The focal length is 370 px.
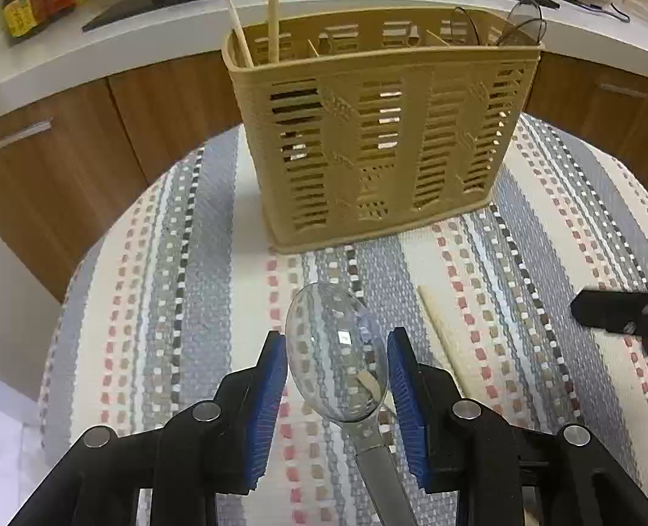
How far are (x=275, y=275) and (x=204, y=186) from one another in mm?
120

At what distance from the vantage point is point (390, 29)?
21.2 cm

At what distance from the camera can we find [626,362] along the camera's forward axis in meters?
0.20

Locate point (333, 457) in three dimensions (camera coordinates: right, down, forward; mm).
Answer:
(5, 110, 190)

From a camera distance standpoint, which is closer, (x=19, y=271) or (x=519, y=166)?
(x=519, y=166)

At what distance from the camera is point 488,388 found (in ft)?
0.67

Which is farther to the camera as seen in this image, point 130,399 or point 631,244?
point 631,244

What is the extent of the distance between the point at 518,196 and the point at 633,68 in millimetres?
437

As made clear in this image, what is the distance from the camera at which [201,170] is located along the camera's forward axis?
330 mm

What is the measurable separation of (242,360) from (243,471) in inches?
6.51

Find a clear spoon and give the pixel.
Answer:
(339, 364)

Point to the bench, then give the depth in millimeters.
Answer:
(193, 285), 260 millimeters

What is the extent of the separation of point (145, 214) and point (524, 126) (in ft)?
1.30

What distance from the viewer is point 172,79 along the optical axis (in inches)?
15.61

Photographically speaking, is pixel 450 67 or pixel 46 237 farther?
pixel 46 237

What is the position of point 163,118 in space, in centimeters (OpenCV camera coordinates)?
(-21.9, -19.3, 44.2)

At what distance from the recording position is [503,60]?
170 mm

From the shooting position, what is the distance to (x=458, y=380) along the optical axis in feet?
0.69

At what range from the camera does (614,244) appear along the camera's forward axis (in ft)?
0.84
